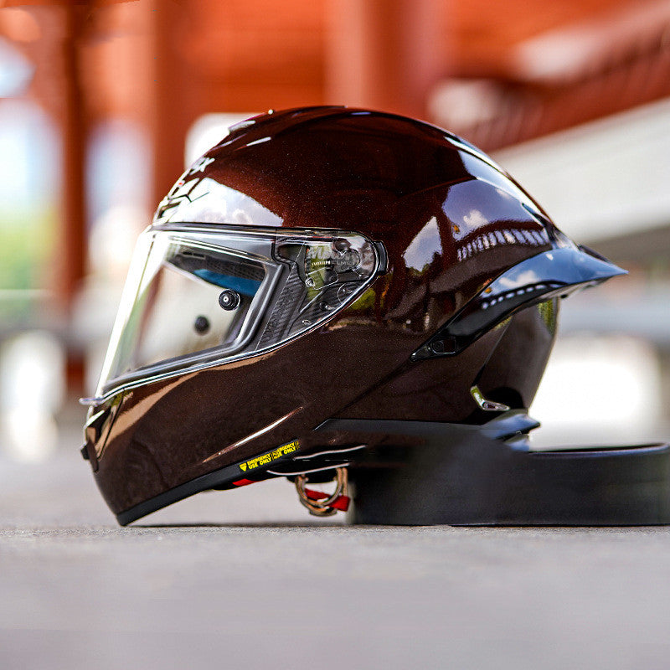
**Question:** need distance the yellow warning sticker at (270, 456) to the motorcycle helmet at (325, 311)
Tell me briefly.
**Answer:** The distance is about 9.6 centimetres.

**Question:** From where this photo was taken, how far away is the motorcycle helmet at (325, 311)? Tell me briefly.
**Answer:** Around 104.7 centimetres.

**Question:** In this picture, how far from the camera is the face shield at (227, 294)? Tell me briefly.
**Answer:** Its depth is about 105.9 centimetres.

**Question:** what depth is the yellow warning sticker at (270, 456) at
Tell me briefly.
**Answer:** Around 105.4 centimetres.

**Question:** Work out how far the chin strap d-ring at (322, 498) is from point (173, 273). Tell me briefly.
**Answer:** About 17.4 centimetres apart.

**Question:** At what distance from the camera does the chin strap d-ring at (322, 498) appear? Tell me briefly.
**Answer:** The chin strap d-ring at (322, 498) sits about 109.8 centimetres away.

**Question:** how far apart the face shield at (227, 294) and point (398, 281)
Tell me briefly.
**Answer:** Roughly 10.7 centimetres in a straight line.

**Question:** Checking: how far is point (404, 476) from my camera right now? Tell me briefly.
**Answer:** Its depth is about 106.6 centimetres.

